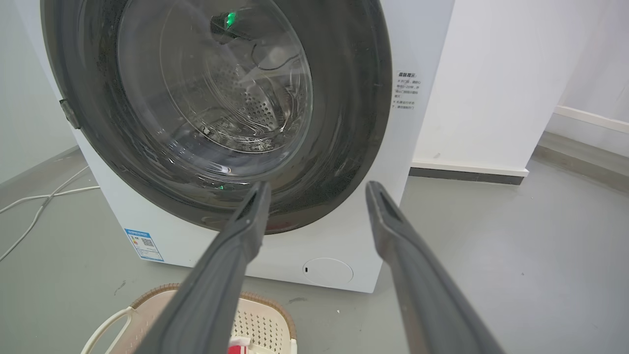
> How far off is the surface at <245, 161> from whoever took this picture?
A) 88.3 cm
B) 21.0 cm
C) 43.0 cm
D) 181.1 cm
C) 43.0 cm
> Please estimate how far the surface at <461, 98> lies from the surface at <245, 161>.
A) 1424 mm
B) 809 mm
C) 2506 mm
B) 809 mm
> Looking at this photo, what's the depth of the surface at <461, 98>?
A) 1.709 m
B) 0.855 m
B) 0.855 m
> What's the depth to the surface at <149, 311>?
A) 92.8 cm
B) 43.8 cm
B) 43.8 cm
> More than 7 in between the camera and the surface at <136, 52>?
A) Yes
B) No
A) Yes
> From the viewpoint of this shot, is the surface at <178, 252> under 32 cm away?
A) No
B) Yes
A) No
